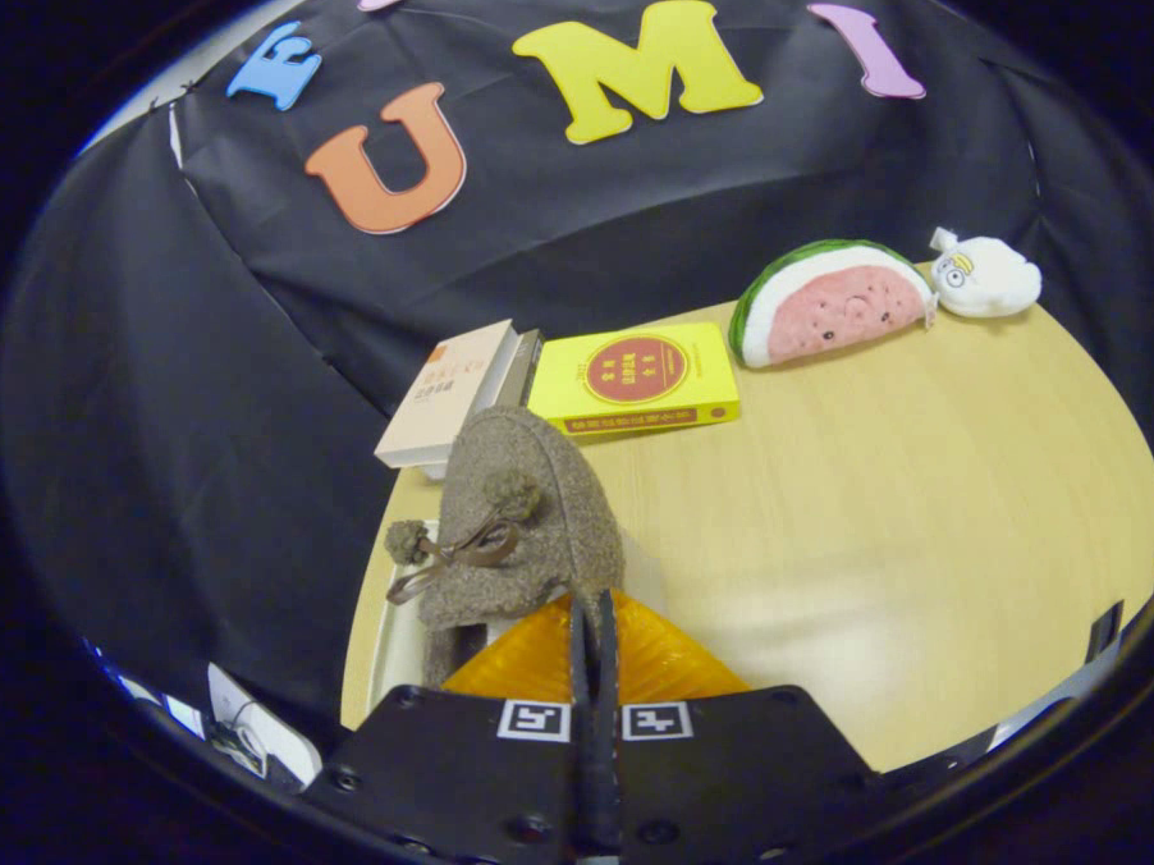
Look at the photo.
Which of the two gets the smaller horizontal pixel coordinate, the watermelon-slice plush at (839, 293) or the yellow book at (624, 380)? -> The yellow book
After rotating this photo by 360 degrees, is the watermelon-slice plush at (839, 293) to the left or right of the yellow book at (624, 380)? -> Right
